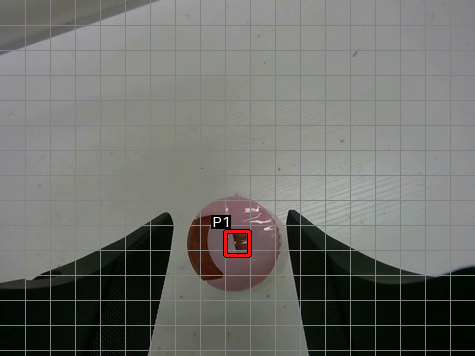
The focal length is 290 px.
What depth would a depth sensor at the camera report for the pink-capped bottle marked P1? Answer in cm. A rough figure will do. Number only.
14
